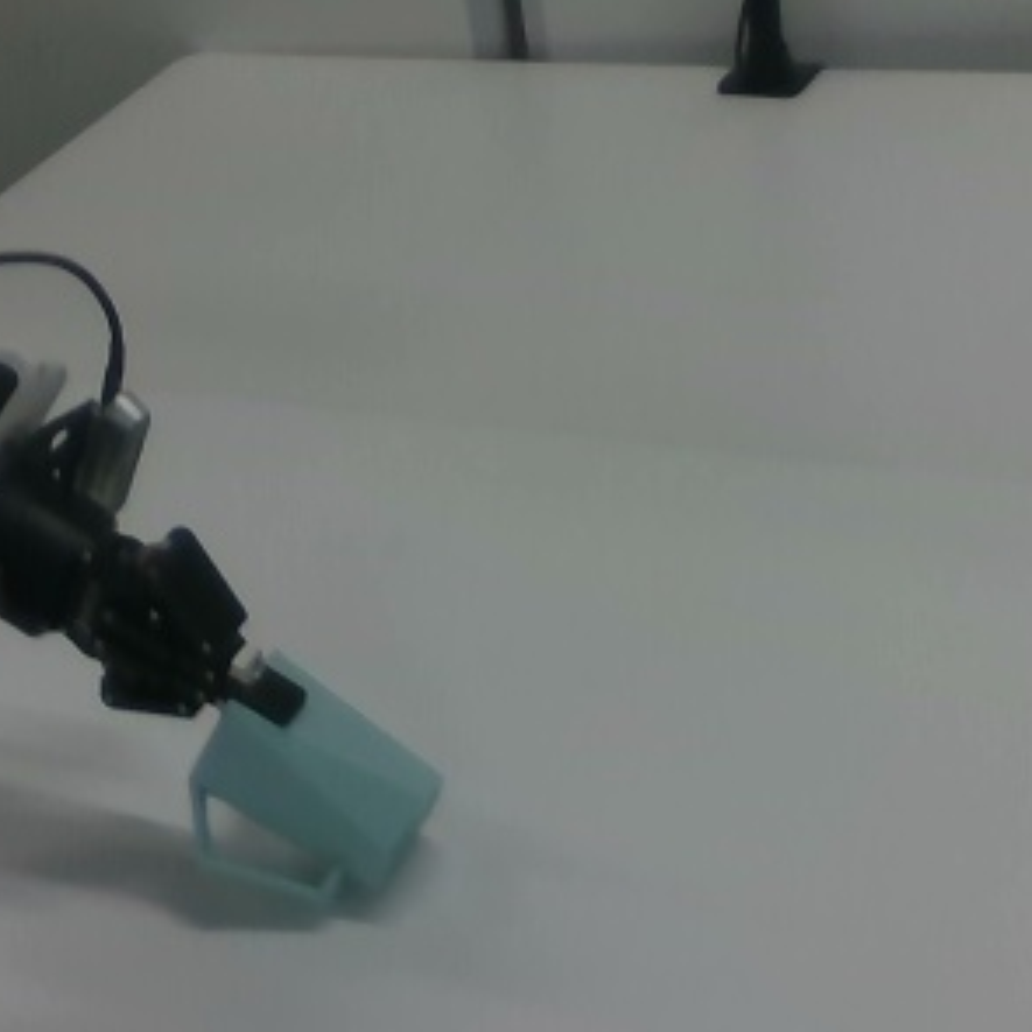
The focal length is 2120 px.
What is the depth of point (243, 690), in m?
1.021
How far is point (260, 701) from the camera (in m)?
1.020
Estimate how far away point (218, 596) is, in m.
1.012
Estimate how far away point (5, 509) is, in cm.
101.0
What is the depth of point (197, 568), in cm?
100.3
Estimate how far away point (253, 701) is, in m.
1.021
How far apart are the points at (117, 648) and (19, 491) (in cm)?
9.0
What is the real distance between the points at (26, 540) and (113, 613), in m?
0.054
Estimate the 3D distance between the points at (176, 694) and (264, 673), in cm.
5.2
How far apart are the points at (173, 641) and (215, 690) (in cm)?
3.7
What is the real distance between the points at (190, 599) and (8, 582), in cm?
8.9
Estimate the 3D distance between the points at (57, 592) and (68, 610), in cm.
2.0
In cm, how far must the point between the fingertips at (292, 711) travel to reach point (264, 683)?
2.3
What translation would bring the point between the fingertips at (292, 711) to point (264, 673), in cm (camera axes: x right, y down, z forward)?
-1.3, -1.9, -1.0
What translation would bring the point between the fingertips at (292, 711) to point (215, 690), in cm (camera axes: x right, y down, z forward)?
-3.8, -1.0, 0.5
